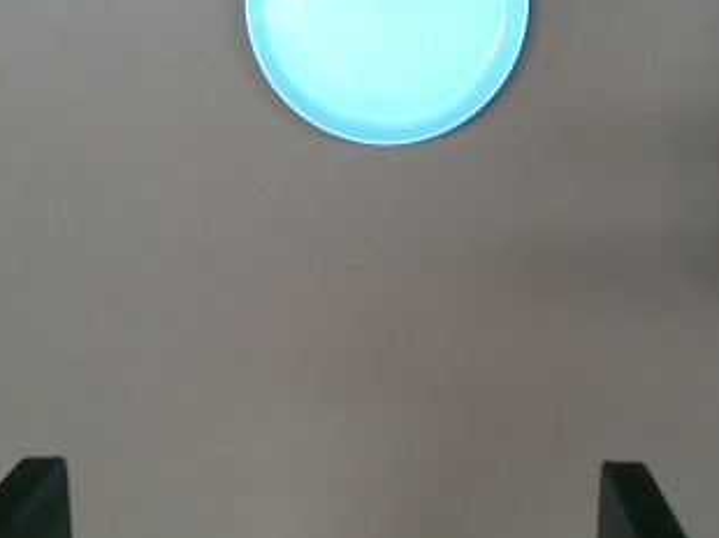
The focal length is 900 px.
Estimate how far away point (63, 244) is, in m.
0.639
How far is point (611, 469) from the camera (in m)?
0.151
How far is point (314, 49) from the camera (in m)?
0.605
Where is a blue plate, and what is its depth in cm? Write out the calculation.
Location: (386, 1)
Opposite edges: (247, 2), (527, 2)
Size in the image = 527 - 247 = 280 px
Physical size ≈ 18.4 cm
Depth = focal length * physical size / size in the image = 900 * 18.4 / 280 = 59.1 cm
